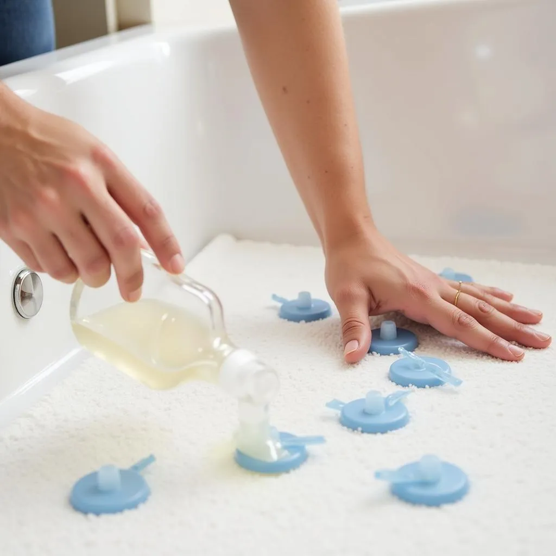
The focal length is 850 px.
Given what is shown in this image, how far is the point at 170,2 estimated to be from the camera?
1.48 metres

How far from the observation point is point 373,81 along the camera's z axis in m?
1.26

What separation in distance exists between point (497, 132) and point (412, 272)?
0.37m

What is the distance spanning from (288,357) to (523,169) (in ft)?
1.62

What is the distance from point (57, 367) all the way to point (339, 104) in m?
0.44

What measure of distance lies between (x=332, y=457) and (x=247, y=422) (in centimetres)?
8

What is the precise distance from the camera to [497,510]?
64 cm

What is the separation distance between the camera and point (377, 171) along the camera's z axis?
50.5 inches

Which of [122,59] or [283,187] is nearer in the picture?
[122,59]

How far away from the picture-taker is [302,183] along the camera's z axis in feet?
3.41

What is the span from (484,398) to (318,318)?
0.27 m

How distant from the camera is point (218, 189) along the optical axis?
4.42ft

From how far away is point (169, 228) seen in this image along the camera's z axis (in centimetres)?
65

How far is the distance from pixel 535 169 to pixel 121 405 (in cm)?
70

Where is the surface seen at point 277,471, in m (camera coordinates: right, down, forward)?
(0.00, 0.16, 0.70)

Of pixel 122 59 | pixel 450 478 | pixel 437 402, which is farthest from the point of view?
pixel 122 59

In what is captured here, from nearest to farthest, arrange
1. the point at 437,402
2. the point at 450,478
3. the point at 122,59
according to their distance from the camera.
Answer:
the point at 450,478 → the point at 437,402 → the point at 122,59

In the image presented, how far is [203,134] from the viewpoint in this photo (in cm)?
131

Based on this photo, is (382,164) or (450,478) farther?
(382,164)

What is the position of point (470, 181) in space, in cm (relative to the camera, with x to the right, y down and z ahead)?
(28, -14, 124)

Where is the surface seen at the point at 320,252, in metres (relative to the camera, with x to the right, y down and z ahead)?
(0.06, -0.04, 1.29)

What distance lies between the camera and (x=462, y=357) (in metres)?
0.91

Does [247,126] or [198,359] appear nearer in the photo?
[198,359]
